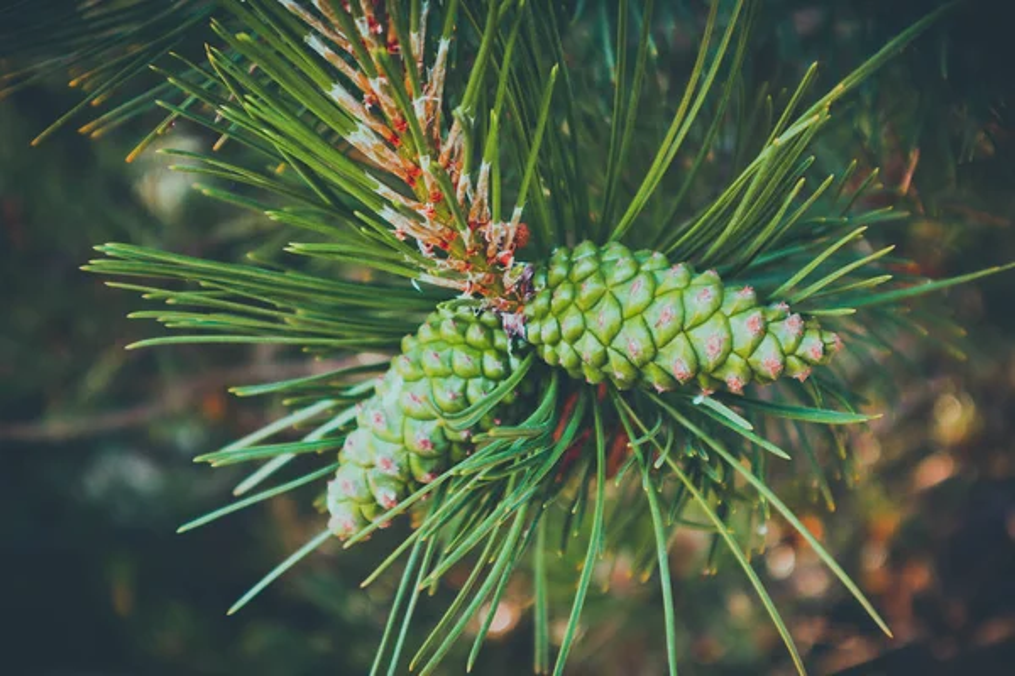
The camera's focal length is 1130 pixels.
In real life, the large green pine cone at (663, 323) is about 5 cm long.
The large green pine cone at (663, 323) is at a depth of 18 cm.
